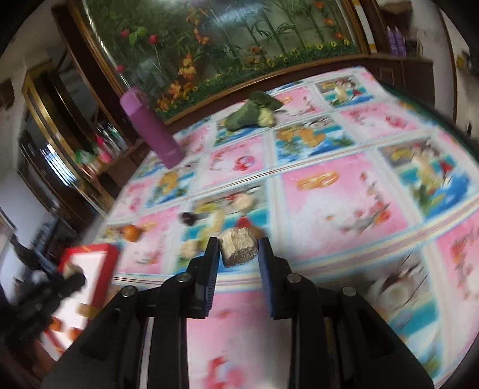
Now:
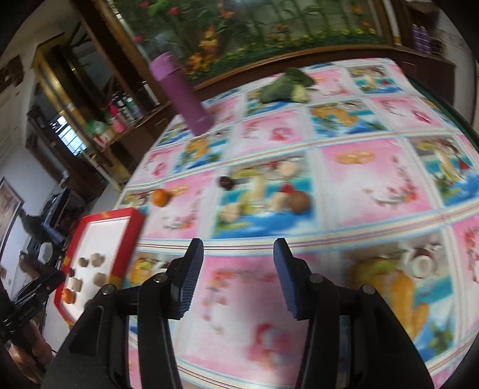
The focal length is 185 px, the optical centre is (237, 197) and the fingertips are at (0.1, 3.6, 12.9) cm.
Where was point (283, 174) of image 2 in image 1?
[240, 207]
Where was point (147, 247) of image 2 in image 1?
[121, 280]
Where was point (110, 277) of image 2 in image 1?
[90, 308]
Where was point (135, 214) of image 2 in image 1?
[111, 249]
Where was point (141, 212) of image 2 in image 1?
[116, 247]
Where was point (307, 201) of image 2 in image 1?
[262, 235]
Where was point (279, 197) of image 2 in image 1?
[235, 232]
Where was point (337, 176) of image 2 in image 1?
[296, 204]
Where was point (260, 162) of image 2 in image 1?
[221, 194]
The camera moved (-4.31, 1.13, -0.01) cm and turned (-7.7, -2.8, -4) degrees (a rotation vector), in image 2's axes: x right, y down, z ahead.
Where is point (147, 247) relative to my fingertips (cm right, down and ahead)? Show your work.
Match in image 1: (121, 280)
Lens distortion: too large to triangulate
Depth by eye ~ 25.7 cm
Right of the camera ~ -14.0 cm
Down from the camera ~ 7.7 cm
From the fingertips = (right, down, depth) - fingertips = (-14.0, 7.7, 25.7) - (0.1, 3.6, 12.9) = (-14.1, 4.1, 12.8) cm
Between the fingers? no
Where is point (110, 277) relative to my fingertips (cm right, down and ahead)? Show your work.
Match in image 1: (90, 308)
Lens distortion: too large to triangulate
Depth by eye ~ 20.6 cm
Right of the camera ~ -18.7 cm
Down from the camera ~ 11.9 cm
From the fingertips = (right, down, depth) - fingertips = (-18.7, 11.9, 20.6) - (0.1, 3.6, 12.9) = (-18.8, 8.3, 7.7) cm
Between the fingers? no
